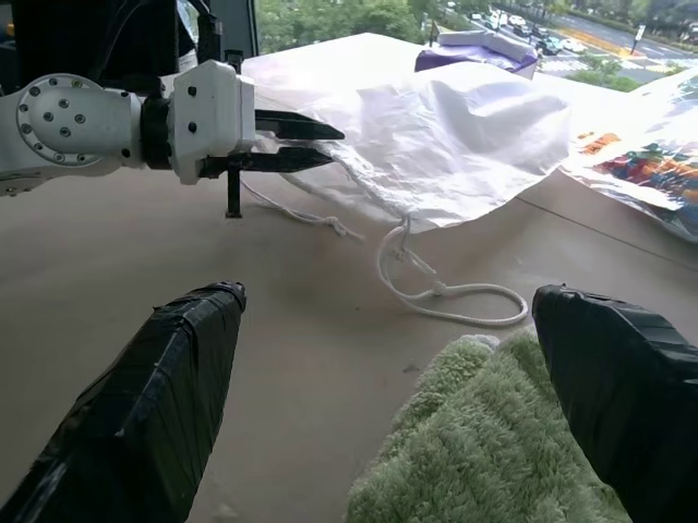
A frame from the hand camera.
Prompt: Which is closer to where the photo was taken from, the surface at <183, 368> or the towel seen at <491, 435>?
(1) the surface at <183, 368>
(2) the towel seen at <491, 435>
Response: 1

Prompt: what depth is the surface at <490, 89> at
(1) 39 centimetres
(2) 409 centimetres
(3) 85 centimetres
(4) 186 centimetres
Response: 1

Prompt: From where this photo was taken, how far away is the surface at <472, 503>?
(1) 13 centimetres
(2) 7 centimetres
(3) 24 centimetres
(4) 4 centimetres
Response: 1

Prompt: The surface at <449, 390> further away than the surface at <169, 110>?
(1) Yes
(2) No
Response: 2

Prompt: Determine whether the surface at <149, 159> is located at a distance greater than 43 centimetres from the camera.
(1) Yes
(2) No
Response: 2

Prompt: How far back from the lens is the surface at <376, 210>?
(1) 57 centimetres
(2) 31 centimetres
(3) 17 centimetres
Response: 2

